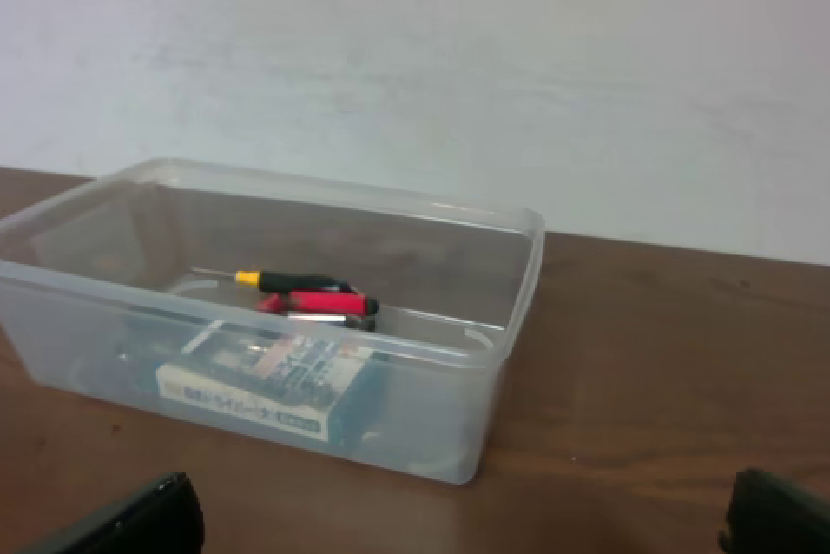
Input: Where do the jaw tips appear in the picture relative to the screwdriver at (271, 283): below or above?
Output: The jaw tips appear below the screwdriver at (271, 283) in the picture.
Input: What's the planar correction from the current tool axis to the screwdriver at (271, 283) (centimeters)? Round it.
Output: The gripper should go 15 centimeters left and 10 centimeters down.
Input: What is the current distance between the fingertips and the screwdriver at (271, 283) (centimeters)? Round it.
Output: I'd put it at 39 centimeters.
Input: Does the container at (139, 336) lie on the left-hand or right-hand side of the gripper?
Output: Left, no doubt.
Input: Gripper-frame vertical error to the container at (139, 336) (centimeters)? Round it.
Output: The up/down move of the end effector in its own frame that lines it up with the container at (139, 336) is 7 centimeters down.
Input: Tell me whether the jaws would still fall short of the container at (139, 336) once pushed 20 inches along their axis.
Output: nope
